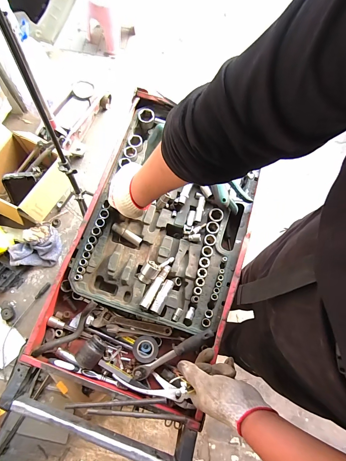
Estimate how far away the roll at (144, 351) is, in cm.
55.7
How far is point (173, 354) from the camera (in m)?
0.529
